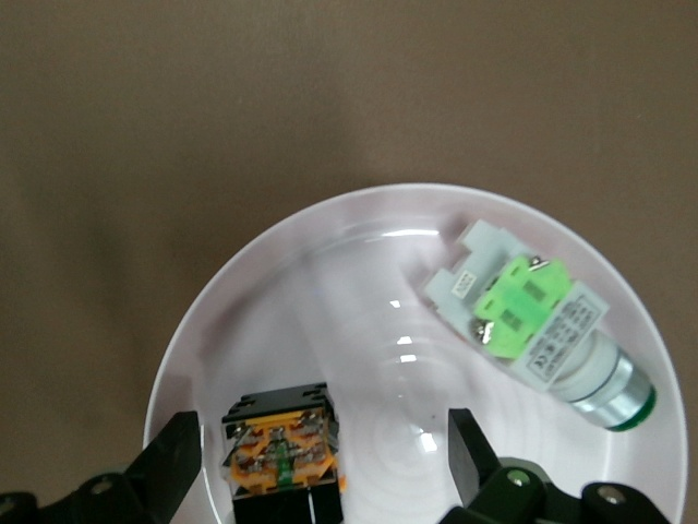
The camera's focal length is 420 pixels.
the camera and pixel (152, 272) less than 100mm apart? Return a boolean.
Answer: false
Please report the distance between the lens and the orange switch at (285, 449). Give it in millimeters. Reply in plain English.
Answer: The z-distance from the camera to the orange switch at (285, 449) is 130mm.
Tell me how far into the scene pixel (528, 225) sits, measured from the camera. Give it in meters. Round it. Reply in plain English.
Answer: Pixel (528, 225) appears at a camera distance of 0.15m.
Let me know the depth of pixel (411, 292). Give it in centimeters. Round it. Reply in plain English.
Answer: Measured from the camera, pixel (411, 292) is 15cm away.
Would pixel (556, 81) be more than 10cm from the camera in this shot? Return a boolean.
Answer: true
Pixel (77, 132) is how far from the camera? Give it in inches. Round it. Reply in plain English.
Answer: From the lens, pixel (77, 132) is about 6in away.
